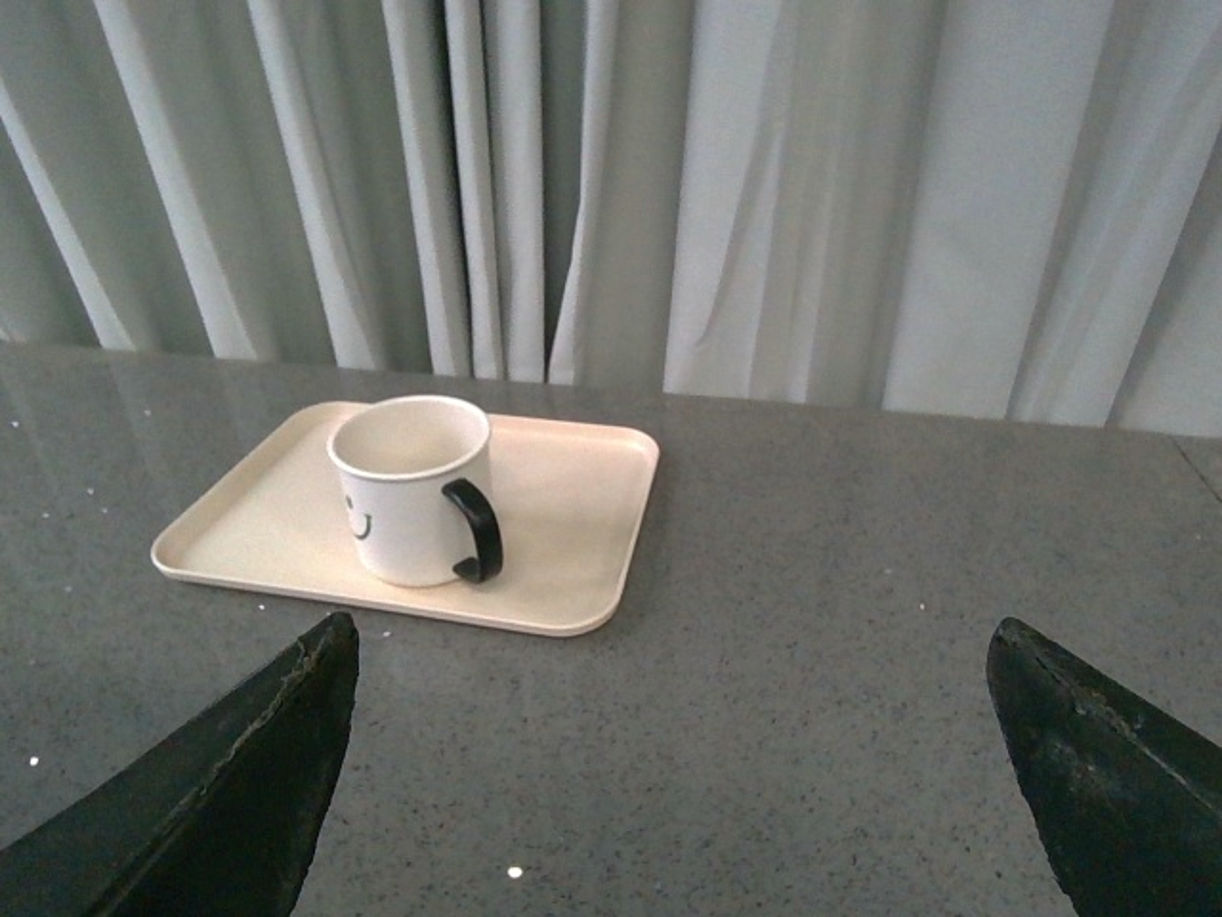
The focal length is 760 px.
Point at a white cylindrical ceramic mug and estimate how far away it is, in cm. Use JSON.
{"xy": [409, 457], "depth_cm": 50.0}
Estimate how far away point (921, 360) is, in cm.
62.9
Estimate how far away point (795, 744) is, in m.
0.372
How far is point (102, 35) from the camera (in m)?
0.638
